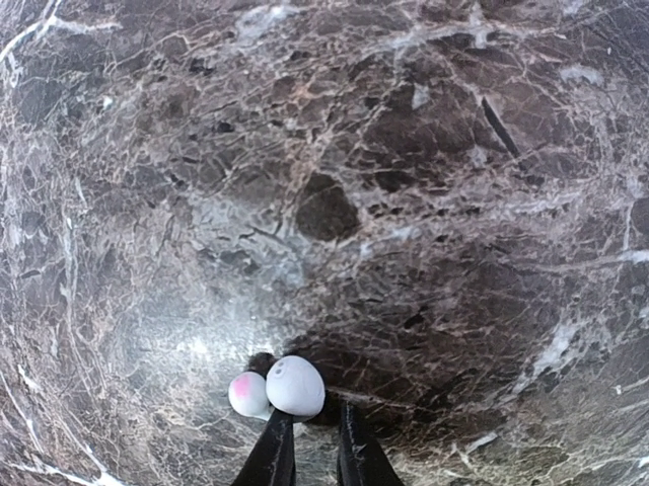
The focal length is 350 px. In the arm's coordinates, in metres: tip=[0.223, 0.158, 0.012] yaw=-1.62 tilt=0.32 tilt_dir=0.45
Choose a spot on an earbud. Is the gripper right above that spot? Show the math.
Earbud: at (294, 382)
Going straight down, the gripper lands at: (318, 411)
Offset right in the image: about -0.005 m
Offset up in the image: about 0.017 m
Image right, in the arm's axes = (cos(yaw), sin(yaw)) = (cos(-1.62), sin(-1.62)) = (-0.049, -0.999)
Image up, in the arm's axes = (-sin(yaw), cos(yaw)) = (0.999, -0.049)
Move = offset right * image right + offset up * image up = -0.005 * (-0.049, -0.999) + 0.017 * (0.999, -0.049) = (0.017, 0.004) m
Target = tip + move = (0.223, 0.158) + (0.017, 0.004) = (0.240, 0.162) m
Distance to move = sqrt(0.017^2 + 0.004^2) = 0.017 m
Lined up (within 0.02 m)? 0.017 < 0.02, so yes
